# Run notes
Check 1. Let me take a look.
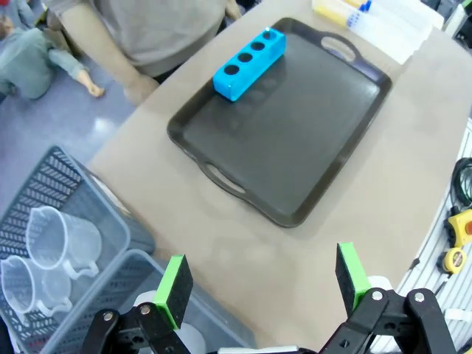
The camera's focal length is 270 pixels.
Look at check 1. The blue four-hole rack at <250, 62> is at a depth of 44.8 centimeters.
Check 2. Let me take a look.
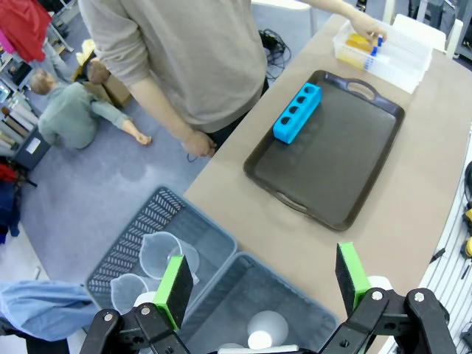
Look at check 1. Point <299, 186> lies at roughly 44.4 centimeters from the camera.
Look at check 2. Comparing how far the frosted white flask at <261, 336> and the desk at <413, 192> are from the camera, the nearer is the frosted white flask.
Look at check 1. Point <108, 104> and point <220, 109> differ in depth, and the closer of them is point <220, 109>.
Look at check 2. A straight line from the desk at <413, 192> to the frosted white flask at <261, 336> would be 47.4 centimeters long.
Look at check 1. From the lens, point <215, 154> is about 46.8 centimeters away.
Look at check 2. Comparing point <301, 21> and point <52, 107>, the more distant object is point <301, 21>.
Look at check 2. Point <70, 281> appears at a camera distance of 165.9 centimeters.
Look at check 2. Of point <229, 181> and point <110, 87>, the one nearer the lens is point <229, 181>.
